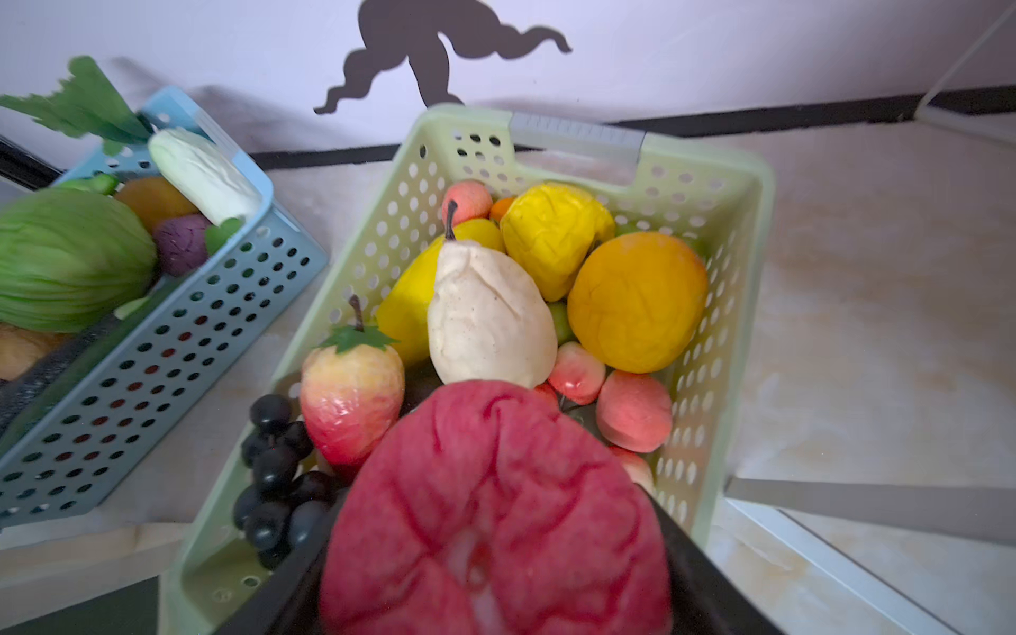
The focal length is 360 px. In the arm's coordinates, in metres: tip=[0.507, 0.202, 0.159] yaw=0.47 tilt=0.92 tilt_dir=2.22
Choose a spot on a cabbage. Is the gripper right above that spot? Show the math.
Cabbage: at (75, 241)
Going straight down, the gripper lands at: (491, 505)
Gap right in the picture ≈ -0.299 m
Gap up in the picture ≈ 0.146 m
Picture right, in the arm's axes = (cos(yaw), sin(yaw)) = (cos(0.47), sin(0.47)) = (0.892, 0.453)
Picture up, in the arm's axes = (-sin(yaw), cos(yaw)) = (-0.453, 0.892)
Move = gap right × picture right + gap up × picture up = -0.299 × (0.892, 0.453) + 0.146 × (-0.453, 0.892) = (-0.333, -0.005) m
Goal = tip + move = (0.507, 0.202) + (-0.333, -0.005) = (0.174, 0.197) m
Length of the move = √((-0.333)² + (-0.005)²) = 0.333 m
Lined up (within 0.02 m)? 0.333 ≥ 0.02, so no
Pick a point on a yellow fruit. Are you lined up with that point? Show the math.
Yellow fruit: at (636, 298)
Going straight down, the gripper lands at: (491, 505)
Gap right in the picture ≈ 0.059 m
Gap up in the picture ≈ 0.080 m
Picture right, in the arm's axes = (cos(yaw), sin(yaw)) = (cos(0.47), sin(0.47)) = (0.892, 0.453)
Picture up, in the arm's axes = (-sin(yaw), cos(yaw)) = (-0.453, 0.892)
Move = gap right × picture right + gap up × picture up = 0.059 × (0.892, 0.453) + 0.080 × (-0.453, 0.892) = (0.016, 0.098) m
Goal = tip + move = (0.507, 0.202) + (0.016, 0.098) = (0.523, 0.300) m
Length of the move = √(0.016² + 0.098²) = 0.099 m
Lined up (within 0.02 m)? 0.099 ≥ 0.02, so no
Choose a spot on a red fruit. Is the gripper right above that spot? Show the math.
Red fruit: at (495, 530)
Going straight down, the gripper lands at: (491, 505)
Gap right in the picture ≈ 0.009 m
Gap up in the picture ≈ -0.002 m
Picture right, in the arm's axes = (cos(yaw), sin(yaw)) = (cos(0.47), sin(0.47)) = (0.892, 0.453)
Picture up, in the arm's axes = (-sin(yaw), cos(yaw)) = (-0.453, 0.892)
Move = gap right × picture right + gap up × picture up = 0.009 × (0.892, 0.453) + (-0.002) × (-0.453, 0.892) = (0.009, 0.002) m
Goal = tip + move = (0.507, 0.202) + (0.009, 0.002) = (0.516, 0.204) m
Length of the move = √(0.009² + 0.002²) = 0.009 m
Lined up (within 0.02 m)? 0.009 < 0.02, so yes
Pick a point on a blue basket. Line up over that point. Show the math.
Blue basket: at (86, 444)
Going straight down, the gripper lands at: (491, 505)
Gap right in the picture ≈ -0.314 m
Gap up in the picture ≈ 0.029 m
Picture right, in the arm's axes = (cos(yaw), sin(yaw)) = (cos(0.47), sin(0.47)) = (0.892, 0.453)
Picture up, in the arm's axes = (-sin(yaw), cos(yaw)) = (-0.453, 0.892)
Move = gap right × picture right + gap up × picture up = -0.314 × (0.892, 0.453) + 0.029 × (-0.453, 0.892) = (-0.293, -0.116) m
Goal = tip + move = (0.507, 0.202) + (-0.293, -0.116) = (0.214, 0.086) m
Length of the move = √((-0.293)² + (-0.116)²) = 0.315 m
Lined up to begin with (within 0.02 m)? 0.315 ≥ 0.02, so no
